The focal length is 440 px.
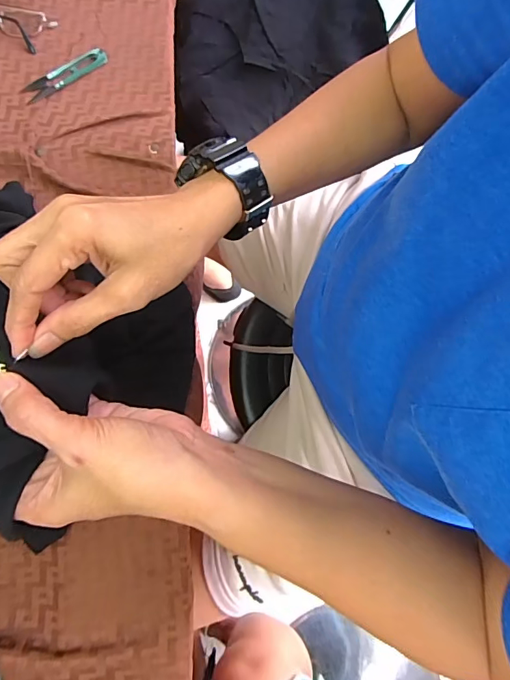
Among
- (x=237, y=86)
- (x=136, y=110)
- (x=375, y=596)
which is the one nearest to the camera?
(x=375, y=596)

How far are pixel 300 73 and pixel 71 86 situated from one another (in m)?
0.33

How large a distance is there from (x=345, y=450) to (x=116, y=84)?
0.47 m

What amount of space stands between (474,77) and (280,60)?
0.43m

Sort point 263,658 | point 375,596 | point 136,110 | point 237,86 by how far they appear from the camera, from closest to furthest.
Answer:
point 375,596
point 136,110
point 237,86
point 263,658

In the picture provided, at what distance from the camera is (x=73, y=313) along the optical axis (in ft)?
0.80

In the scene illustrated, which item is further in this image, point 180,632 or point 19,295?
point 180,632

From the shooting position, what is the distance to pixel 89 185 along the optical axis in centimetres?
41.9

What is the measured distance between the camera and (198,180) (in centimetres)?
27.1

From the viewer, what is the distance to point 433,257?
0.909 feet

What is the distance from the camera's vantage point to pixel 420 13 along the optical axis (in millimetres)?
251

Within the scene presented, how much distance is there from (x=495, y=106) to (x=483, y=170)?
34 millimetres

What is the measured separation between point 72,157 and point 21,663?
436 millimetres

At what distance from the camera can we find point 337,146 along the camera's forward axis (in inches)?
11.68

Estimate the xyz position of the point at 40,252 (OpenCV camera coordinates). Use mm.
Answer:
(-113, -48, 217)

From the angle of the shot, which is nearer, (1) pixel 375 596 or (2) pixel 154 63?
(1) pixel 375 596

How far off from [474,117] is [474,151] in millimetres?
18

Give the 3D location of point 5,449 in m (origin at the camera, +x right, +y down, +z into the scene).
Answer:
(-0.139, 0.056, 0.248)

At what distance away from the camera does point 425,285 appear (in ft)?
0.96

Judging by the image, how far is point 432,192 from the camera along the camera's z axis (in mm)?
251

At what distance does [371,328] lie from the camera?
341 mm

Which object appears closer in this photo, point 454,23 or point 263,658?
point 454,23

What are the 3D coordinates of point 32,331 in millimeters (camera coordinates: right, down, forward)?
(-125, -8, 241)
